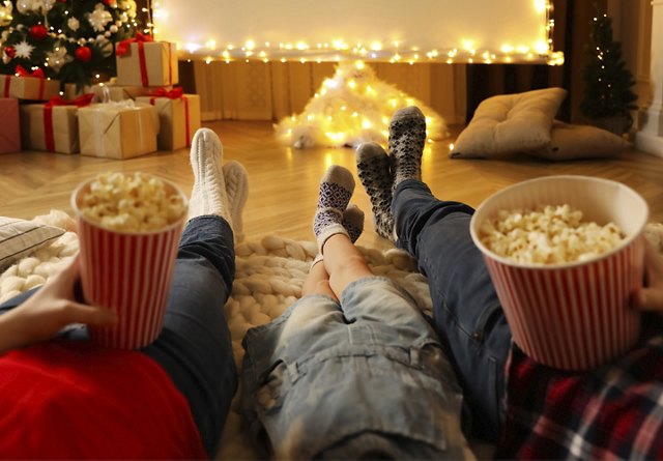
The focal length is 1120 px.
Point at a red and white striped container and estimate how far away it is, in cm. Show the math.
Pixel: (572, 290)
Opposite edges: (568, 176), (574, 369)
Size in the image = √((574 - 568)² + (369 - 176)²) = 193 px
Real size ≈ 20.9 cm
Depth = focal length × real size / size in the image = 1120 × 20.9 / 193 = 121.3 cm
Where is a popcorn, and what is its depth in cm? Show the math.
Pixel: (548, 235)
Opposite edges: (480, 233), (624, 237)
Size in the image = √((624 - 480)² + (237 - 233)²) = 144 px
Real size ≈ 15.7 cm
Depth = focal length × real size / size in the image = 1120 × 15.7 / 144 = 122.1 cm
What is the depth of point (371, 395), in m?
1.267
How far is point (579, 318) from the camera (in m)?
1.206
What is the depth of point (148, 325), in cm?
127.1
